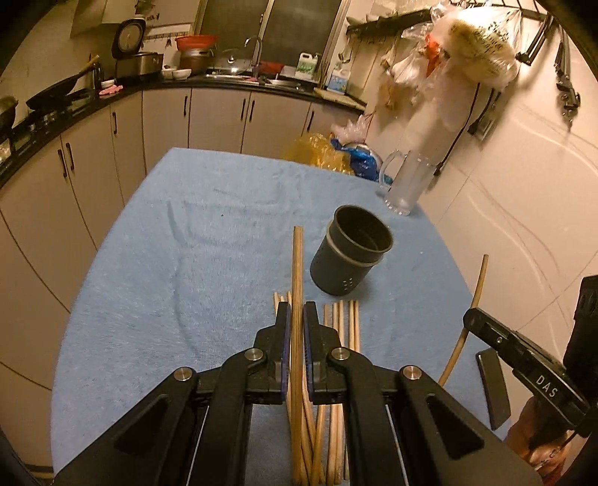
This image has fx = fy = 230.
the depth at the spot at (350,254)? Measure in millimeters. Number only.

256

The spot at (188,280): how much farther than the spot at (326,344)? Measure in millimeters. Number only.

178

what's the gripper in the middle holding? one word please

chopstick

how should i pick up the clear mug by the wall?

grip it firmly by its handle and lift it gently, since it could break if it's glass.

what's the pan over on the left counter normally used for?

it's normally used for frying or cooking food on a stove.

